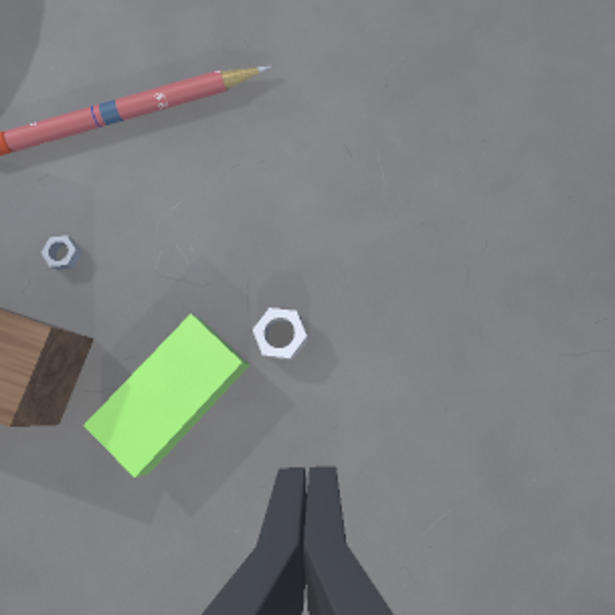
Q1. side-to-side offset of the nut located at (x=55, y=247) from fingertips
a. 116 mm to the left
b. 116 mm to the right
A1. a

Q2. The block located at (x=166, y=395) is to the right of the end effector, true?
a. No
b. Yes
A2. a

Q3. What's the horizontal offset of the pen located at (x=112, y=112) from the tool tip in this view?
a. 93 mm to the left
b. 93 mm to the right
A3. a

